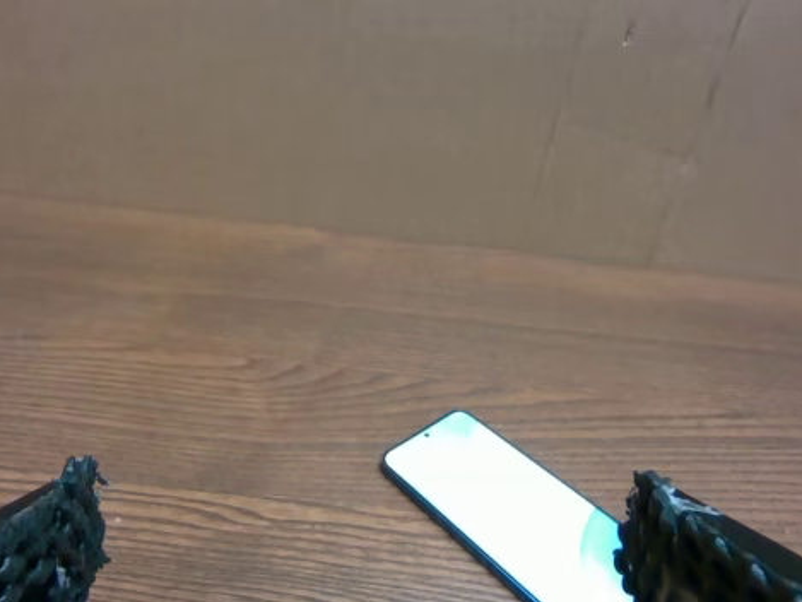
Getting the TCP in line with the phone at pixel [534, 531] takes 8.6 cm right and 16.0 cm down.
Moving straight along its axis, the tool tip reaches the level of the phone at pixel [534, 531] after 13.8 cm.
